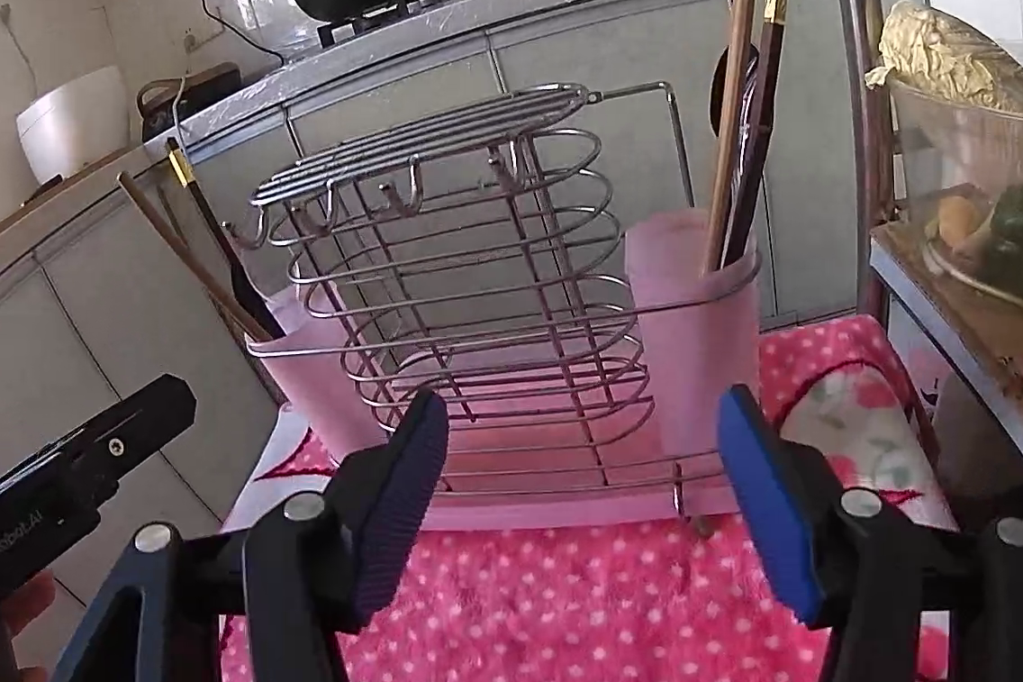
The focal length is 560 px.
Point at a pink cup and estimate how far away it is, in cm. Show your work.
Pixel: (703, 346)
Endpoints: (642, 340), (758, 319)
Size in the image = sqrt((758 - 642)^2 + (340 - 319)^2) = 118 px
Real size ≈ 5.3 cm
Distance = focal length * real size / size in the image = 560 * 5.3 / 118 = 25.2 cm
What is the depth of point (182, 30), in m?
1.258
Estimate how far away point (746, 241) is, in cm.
22.7
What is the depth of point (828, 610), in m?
0.060
